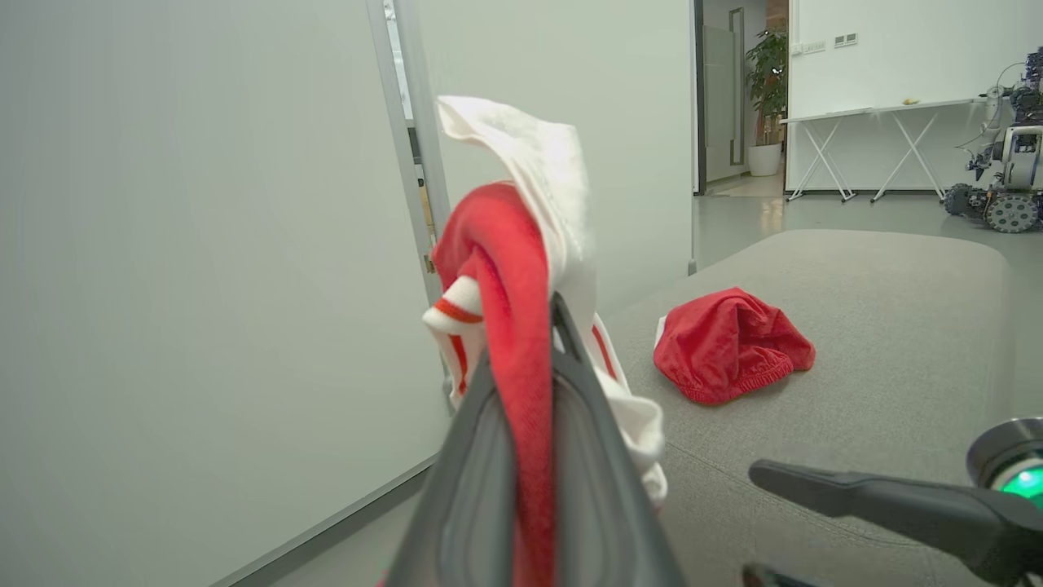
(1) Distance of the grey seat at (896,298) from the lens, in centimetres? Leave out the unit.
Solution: 63.2
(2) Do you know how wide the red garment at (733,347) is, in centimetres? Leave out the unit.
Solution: 15.9
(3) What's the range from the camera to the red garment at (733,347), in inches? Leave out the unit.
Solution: 17.0
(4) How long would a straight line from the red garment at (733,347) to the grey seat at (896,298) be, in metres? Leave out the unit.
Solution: 0.435
